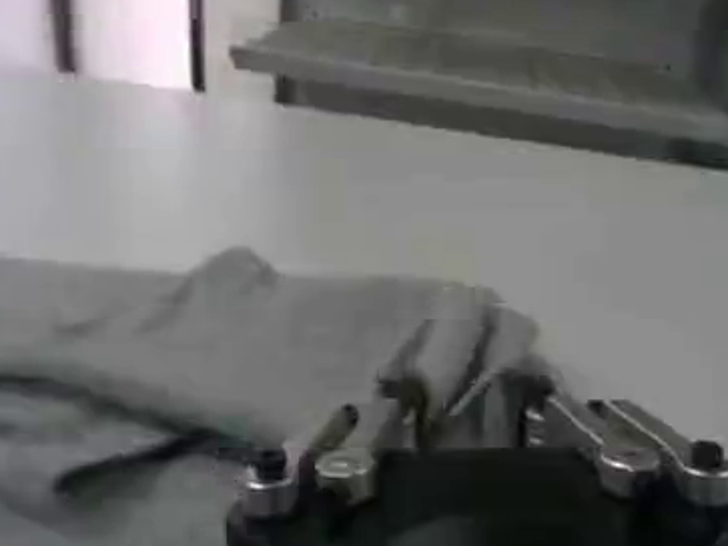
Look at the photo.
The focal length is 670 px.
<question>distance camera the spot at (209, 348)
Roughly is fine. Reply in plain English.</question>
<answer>Relative to the camera, the spot at (209, 348) sits at a depth of 28cm.</answer>
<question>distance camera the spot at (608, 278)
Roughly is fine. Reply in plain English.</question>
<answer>Relative to the camera, the spot at (608, 278) sits at a depth of 37cm.</answer>
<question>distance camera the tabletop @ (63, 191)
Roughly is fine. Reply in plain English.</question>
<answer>Relative to the camera, the tabletop @ (63, 191) sits at a depth of 42cm.</answer>
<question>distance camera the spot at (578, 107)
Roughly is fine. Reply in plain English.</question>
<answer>Relative to the camera, the spot at (578, 107) sits at a depth of 109cm.</answer>
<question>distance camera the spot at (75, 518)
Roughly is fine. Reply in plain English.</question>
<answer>Relative to the camera, the spot at (75, 518) sits at a depth of 21cm.</answer>
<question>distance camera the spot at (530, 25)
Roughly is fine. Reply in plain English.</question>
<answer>Relative to the camera, the spot at (530, 25) sits at a depth of 140cm.</answer>
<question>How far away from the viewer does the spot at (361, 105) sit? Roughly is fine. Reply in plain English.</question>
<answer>The spot at (361, 105) lies at roughly 152cm from the camera.</answer>
